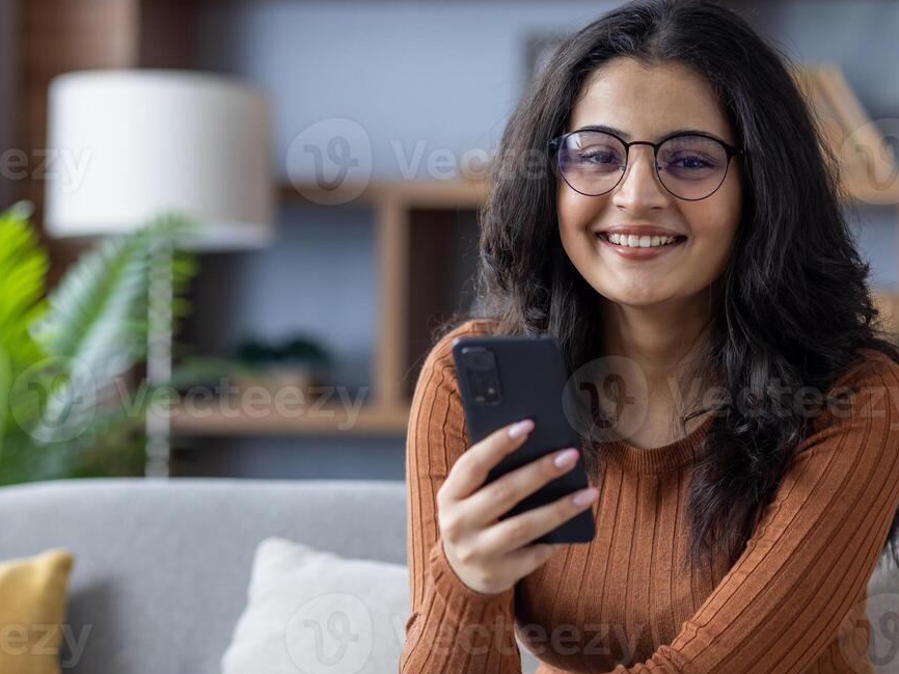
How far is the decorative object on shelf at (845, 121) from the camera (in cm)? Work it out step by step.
Opposite edges: (821, 64), (877, 190)
Real span ~ 28.6 cm
Span in the image = sqrt((877 - 821)**2 + (190 - 64)**2) = 138 px
Focal length ~ 1600 px
Depth = focal length * real span / span in the image = 1600 * 28.6 / 138 = 331.6 cm
